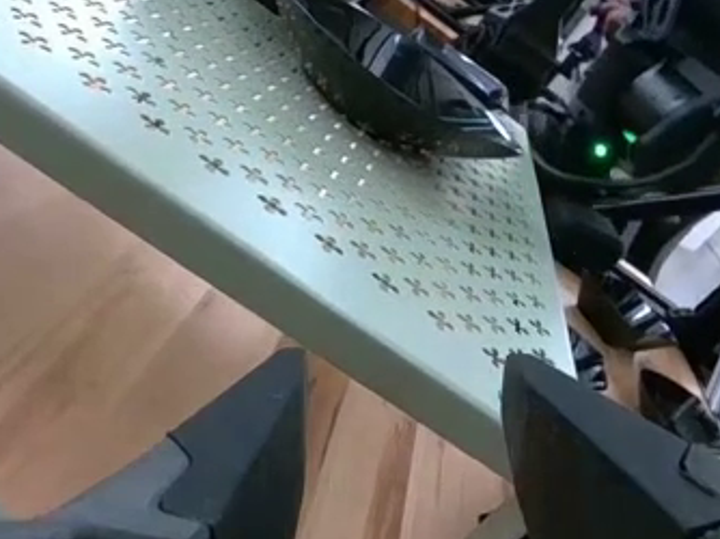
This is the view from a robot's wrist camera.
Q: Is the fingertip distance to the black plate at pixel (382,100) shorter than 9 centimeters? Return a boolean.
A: False
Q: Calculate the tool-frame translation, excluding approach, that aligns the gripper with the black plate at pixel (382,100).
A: 0.2 centimeters to the left and 3.0 centimeters up
